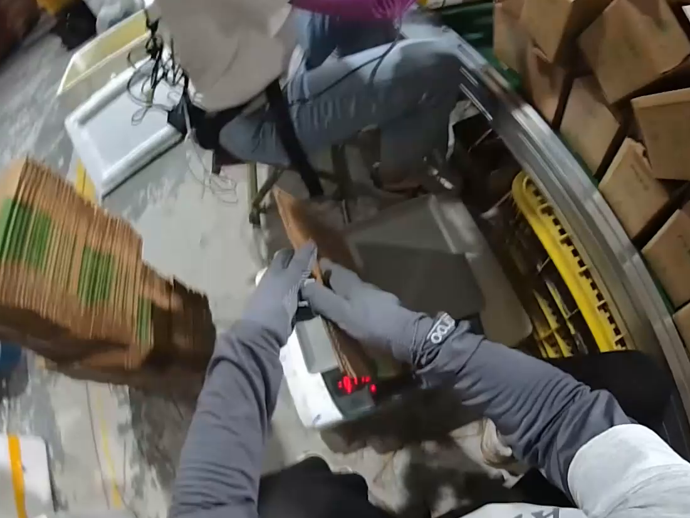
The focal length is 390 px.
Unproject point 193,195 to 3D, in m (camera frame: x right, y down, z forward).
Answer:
(-0.445, -0.191, 1.069)

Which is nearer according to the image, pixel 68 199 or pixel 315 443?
pixel 68 199

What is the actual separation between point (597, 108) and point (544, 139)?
0.114 m

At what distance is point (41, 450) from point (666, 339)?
1546mm

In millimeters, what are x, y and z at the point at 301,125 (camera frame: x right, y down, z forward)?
(-77, -241, 663)

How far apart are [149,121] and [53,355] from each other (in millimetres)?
801

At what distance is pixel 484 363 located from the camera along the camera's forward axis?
0.345m

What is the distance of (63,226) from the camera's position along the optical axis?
0.452 metres

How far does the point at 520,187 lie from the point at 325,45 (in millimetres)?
551

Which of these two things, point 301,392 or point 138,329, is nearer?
point 138,329

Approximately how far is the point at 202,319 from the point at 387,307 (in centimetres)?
63.2

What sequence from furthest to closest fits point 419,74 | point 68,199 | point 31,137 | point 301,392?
point 31,137 → point 301,392 → point 419,74 → point 68,199

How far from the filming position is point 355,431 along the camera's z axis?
29.82 inches

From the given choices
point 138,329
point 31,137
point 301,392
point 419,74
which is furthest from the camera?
point 31,137

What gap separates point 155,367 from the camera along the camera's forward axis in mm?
707

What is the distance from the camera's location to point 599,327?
476 mm

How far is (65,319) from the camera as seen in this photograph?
430mm

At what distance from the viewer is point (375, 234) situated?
690 millimetres

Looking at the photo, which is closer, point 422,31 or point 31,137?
point 422,31

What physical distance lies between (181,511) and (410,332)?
288 mm

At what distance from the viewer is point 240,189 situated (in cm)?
107.4

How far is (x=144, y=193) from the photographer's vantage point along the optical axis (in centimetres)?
115.1

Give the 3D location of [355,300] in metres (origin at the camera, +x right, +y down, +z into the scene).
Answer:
(0.011, 0.044, 0.405)
